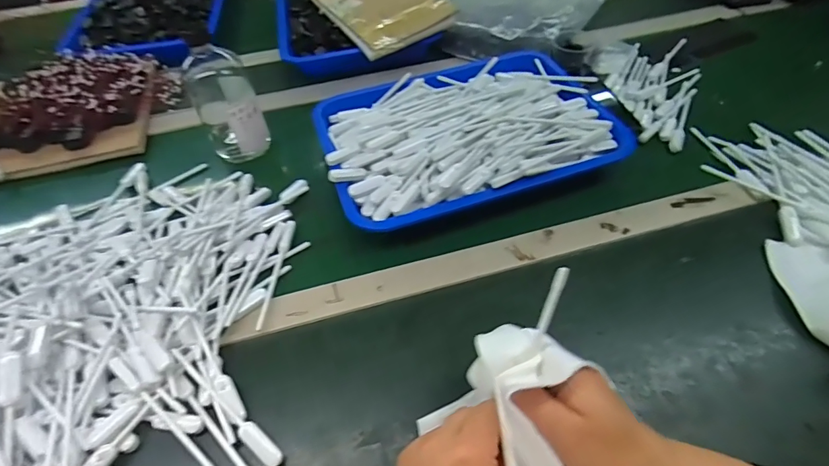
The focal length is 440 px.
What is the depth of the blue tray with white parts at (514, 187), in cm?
57.6
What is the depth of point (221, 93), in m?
0.53
